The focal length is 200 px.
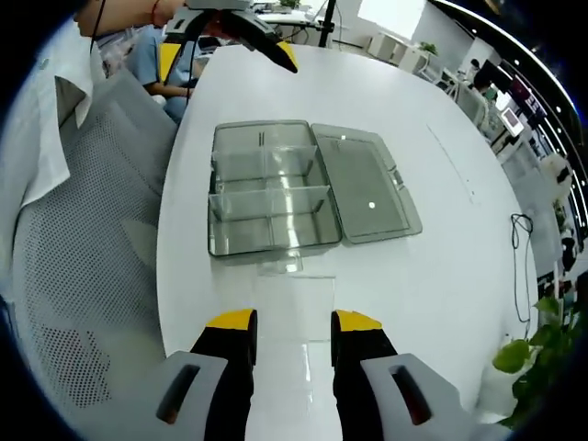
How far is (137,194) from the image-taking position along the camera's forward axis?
0.194 meters

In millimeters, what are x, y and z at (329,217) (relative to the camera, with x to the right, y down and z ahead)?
(34, -7, 189)

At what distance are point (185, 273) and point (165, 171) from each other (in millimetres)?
173

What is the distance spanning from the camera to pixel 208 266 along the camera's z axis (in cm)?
18.4

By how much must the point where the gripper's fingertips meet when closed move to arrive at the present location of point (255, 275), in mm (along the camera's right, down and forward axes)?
(-43, -11, 63)

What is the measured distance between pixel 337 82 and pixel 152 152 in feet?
1.437

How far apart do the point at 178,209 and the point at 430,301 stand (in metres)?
0.343

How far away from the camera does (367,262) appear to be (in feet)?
0.690

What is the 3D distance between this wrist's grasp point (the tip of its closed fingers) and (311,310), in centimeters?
6.3

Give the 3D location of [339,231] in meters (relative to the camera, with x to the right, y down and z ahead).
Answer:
(0.041, 0.006, 0.173)

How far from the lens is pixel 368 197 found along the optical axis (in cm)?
21.8

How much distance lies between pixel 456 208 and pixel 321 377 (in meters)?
0.359

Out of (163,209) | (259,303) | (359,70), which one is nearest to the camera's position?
(259,303)

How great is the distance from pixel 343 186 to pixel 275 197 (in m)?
0.084

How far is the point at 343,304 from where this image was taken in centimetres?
18.8

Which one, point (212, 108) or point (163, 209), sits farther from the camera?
point (212, 108)

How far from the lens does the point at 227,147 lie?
0.228m

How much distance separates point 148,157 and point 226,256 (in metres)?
0.214

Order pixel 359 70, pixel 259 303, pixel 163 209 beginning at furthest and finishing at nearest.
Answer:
pixel 359 70
pixel 163 209
pixel 259 303

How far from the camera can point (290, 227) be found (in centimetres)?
21.3

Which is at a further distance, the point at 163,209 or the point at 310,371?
the point at 163,209

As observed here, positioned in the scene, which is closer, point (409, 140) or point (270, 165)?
point (270, 165)

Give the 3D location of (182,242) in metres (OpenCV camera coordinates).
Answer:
(-0.124, 0.019, 0.189)

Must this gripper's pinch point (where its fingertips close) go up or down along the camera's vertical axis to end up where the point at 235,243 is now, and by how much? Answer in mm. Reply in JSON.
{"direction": "up", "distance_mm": 43}

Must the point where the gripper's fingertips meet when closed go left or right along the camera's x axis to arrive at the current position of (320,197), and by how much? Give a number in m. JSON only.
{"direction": "right", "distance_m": 0.022}

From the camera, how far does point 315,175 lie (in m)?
0.214

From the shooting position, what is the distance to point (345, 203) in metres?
0.206
